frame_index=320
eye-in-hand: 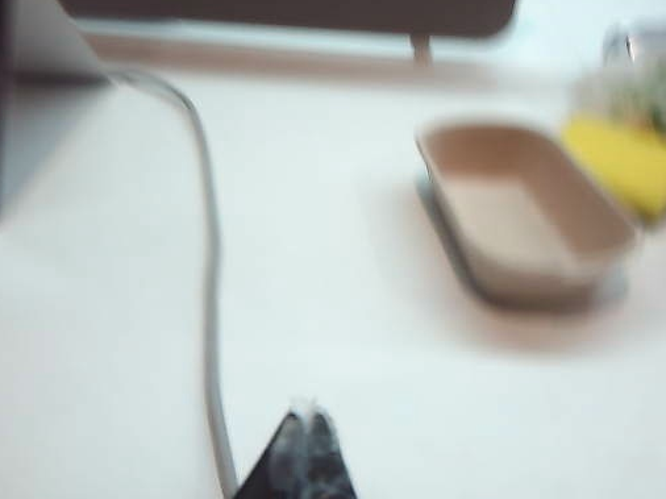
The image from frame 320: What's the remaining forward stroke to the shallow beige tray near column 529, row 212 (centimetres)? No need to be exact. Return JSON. {"result_cm": 33}
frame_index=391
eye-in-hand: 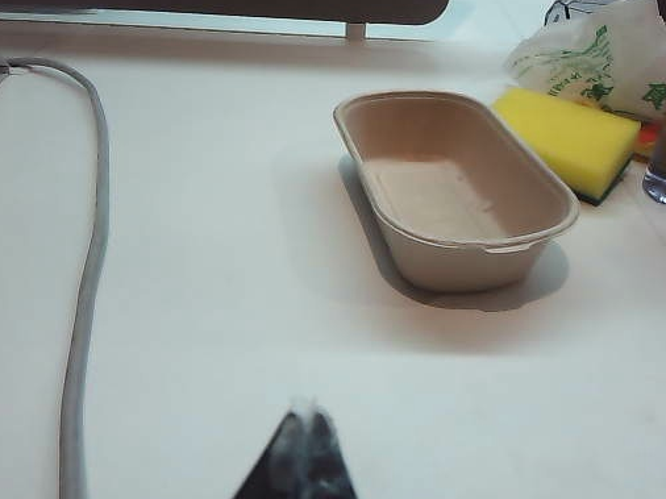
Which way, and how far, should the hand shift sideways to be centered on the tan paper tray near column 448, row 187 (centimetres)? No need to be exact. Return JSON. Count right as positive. {"right_cm": 7}
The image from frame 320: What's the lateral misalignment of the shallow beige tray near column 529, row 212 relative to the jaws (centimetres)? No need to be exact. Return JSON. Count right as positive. {"right_cm": 13}
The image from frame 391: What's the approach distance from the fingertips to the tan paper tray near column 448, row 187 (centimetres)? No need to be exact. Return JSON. {"result_cm": 30}
